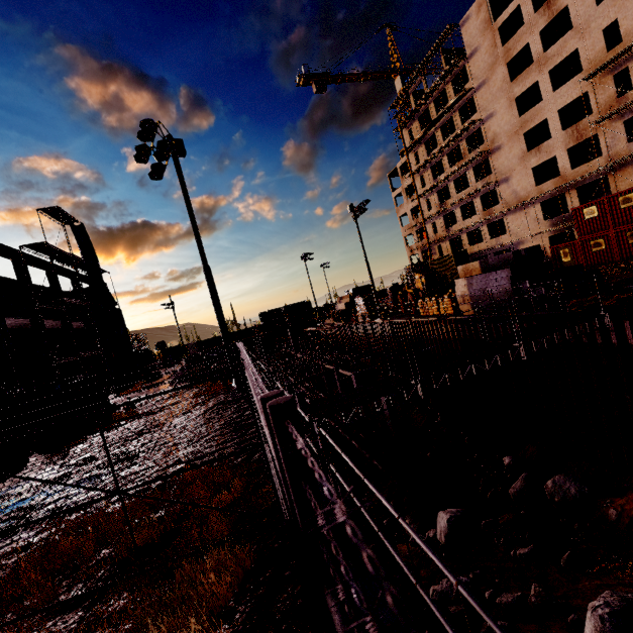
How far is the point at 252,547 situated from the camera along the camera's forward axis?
14.3ft

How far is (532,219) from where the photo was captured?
126 feet

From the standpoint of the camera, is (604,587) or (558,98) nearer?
(604,587)

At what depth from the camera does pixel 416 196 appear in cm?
5348

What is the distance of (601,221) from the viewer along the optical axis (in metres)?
25.0

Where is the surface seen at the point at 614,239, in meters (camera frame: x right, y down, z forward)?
(22.46, -5.78, 24.40)

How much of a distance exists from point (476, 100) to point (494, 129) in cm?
493

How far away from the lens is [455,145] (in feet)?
152

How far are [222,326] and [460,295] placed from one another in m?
13.7

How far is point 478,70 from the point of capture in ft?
131

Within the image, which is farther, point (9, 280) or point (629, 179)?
point (629, 179)

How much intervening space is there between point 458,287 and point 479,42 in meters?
38.2

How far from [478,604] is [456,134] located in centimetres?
5237

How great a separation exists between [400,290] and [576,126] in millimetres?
23011

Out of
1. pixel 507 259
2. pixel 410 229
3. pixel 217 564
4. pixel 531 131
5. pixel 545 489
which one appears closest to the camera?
pixel 217 564

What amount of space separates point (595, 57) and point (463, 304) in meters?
29.2

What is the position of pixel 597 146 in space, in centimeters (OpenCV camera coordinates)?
(3231, -1951, 3733)

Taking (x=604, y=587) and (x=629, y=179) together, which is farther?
(x=629, y=179)

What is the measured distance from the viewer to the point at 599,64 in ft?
95.1

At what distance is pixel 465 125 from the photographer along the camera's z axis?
41704 millimetres

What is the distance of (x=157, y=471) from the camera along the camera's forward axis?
7.76 metres

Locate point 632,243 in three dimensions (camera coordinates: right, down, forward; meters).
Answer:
(22.95, -5.27, 23.49)

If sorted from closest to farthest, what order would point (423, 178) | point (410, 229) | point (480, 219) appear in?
1. point (480, 219)
2. point (423, 178)
3. point (410, 229)
